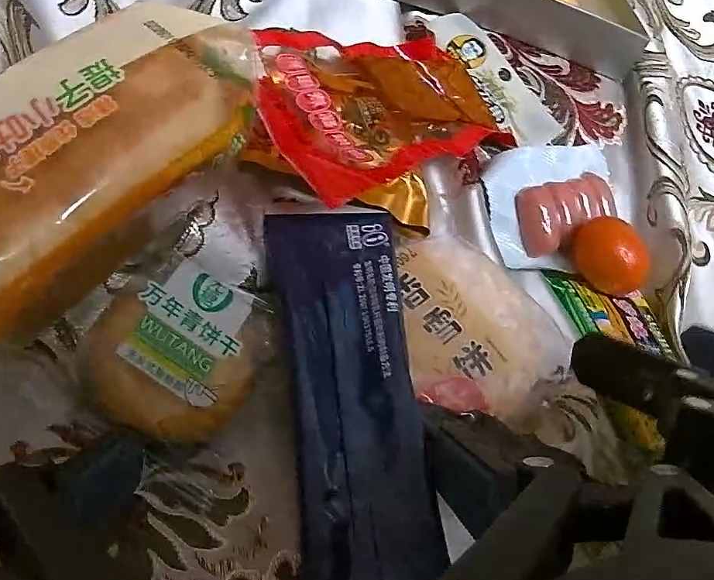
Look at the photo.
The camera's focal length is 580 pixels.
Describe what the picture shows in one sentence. Several packaged snacks and a small round orange fruit lie on a patterned cloth, with dark gripper parts visible along the bottom and right edges.
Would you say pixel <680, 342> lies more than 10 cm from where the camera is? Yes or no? Yes.
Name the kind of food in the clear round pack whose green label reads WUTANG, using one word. Biscuit
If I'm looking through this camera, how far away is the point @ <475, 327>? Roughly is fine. 19 cm from the camera.
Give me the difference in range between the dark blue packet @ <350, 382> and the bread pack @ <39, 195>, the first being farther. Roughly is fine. The dark blue packet @ <350, 382> is 5 cm farther back.
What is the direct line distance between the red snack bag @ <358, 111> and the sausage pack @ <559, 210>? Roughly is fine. 11 cm
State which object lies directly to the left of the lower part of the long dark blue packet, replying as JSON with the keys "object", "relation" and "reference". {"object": "round biscuit pack with a green and white label", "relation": "left of", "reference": "long dark blue packet"}
